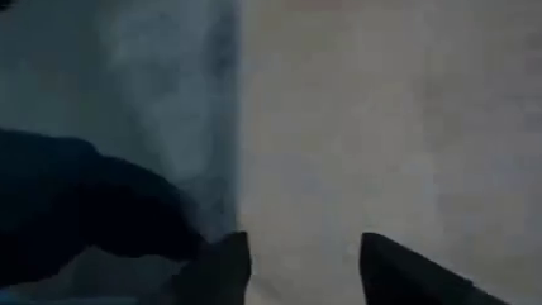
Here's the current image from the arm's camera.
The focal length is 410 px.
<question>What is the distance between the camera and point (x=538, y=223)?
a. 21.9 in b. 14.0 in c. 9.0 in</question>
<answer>c</answer>
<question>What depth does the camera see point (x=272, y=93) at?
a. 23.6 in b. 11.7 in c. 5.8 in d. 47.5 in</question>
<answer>b</answer>
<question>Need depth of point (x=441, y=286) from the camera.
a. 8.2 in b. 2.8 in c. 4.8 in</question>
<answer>b</answer>
